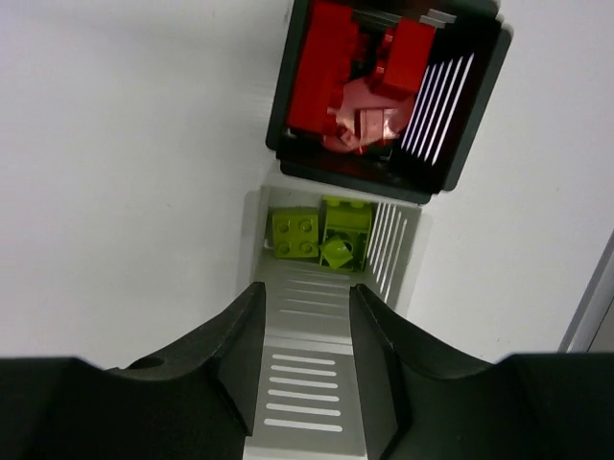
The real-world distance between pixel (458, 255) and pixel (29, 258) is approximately thirty-three centimetres.
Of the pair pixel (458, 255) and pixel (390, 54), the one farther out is pixel (458, 255).
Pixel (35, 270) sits twenty-nine centimetres from the camera.
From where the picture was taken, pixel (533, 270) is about thirty centimetres away.
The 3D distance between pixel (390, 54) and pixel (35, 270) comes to thirty centimetres.
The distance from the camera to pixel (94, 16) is twenty-three centimetres.
